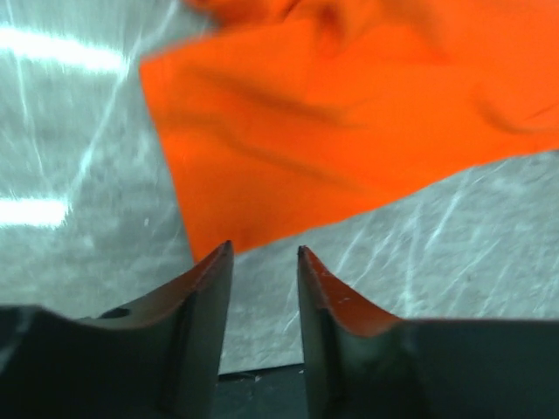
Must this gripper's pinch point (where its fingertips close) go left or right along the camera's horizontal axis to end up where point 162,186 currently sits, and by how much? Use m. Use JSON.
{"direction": "left", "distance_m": 0.066}

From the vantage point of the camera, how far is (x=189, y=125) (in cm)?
20.5

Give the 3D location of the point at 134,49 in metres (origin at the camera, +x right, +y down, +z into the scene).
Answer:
(-0.080, -0.091, 0.189)

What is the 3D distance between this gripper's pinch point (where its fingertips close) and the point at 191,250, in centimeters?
9.5

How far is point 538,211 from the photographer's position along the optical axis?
0.38m

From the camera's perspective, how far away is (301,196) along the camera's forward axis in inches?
9.87

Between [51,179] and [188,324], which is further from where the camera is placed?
[51,179]

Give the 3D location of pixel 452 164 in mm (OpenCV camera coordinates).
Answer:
(153, -42, 300)

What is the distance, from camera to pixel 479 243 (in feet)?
1.15

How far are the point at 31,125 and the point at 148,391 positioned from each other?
0.578ft

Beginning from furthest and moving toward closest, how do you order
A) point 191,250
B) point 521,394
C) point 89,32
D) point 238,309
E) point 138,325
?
point 238,309 > point 191,250 > point 89,32 > point 138,325 > point 521,394

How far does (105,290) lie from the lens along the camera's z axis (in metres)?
0.21

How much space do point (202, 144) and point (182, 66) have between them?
47 millimetres

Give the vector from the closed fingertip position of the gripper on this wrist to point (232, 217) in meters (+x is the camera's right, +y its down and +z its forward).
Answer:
(-0.025, -0.014, 0.084)

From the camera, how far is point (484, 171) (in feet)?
1.07

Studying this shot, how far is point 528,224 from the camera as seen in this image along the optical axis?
1.236 feet

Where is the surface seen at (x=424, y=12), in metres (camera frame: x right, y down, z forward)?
(0.101, -0.137, 0.233)

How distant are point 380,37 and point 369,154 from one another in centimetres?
8.2

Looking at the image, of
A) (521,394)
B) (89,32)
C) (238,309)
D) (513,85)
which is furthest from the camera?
(513,85)

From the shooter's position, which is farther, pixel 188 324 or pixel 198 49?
pixel 198 49

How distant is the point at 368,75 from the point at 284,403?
269 millimetres

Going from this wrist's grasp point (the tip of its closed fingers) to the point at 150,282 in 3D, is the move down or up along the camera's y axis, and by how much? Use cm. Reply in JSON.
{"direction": "down", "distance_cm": 2.9}

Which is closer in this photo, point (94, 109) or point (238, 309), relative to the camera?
point (94, 109)

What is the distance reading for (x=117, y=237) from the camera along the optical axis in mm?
208

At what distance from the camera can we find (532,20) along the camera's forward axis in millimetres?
280

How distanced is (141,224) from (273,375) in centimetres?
16.4

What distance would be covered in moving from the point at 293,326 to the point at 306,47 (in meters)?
0.20
